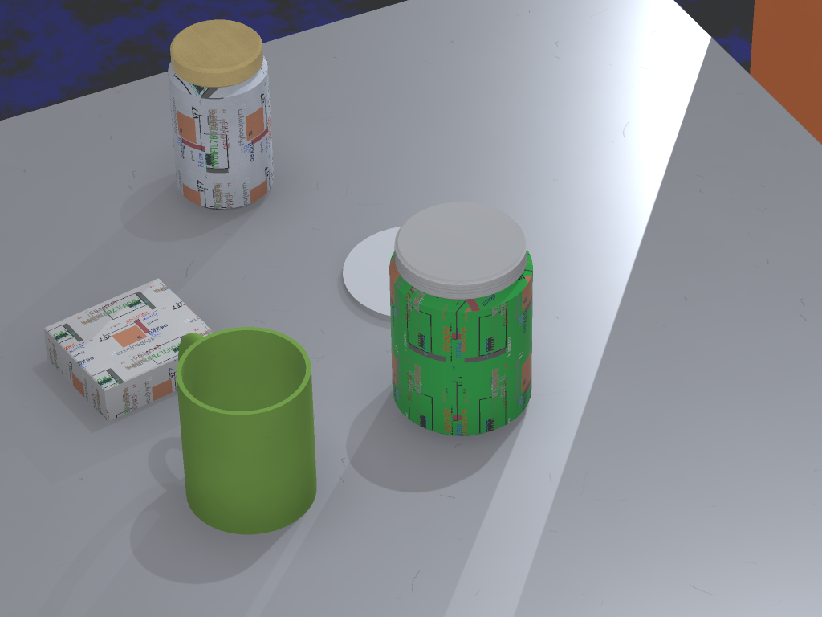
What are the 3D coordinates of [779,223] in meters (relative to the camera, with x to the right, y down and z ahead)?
(0.247, -0.057, 2.120)

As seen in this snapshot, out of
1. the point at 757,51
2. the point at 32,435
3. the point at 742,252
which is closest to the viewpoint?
the point at 32,435

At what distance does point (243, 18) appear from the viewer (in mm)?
3711

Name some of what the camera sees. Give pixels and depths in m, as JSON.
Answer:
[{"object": "jar", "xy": [221, 115], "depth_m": 2.083}, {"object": "mug", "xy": [250, 448], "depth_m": 1.852}]

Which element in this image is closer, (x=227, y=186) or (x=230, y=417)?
(x=230, y=417)

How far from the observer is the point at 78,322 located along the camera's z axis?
200.9cm

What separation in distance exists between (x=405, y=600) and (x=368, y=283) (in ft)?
0.951

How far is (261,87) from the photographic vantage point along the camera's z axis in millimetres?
2090

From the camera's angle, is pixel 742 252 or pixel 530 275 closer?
pixel 530 275

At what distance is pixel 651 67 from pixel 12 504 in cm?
61.0

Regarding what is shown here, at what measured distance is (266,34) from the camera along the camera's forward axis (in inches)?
145.07

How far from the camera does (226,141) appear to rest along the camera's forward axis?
6.881 ft

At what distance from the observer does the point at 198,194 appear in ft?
6.987

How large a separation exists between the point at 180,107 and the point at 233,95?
0.132 ft

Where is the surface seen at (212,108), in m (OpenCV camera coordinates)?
(-0.130, -0.131, 2.080)

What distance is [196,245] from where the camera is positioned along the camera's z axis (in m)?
2.112

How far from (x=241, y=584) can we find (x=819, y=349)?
416mm

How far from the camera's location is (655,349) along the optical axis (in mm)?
2021
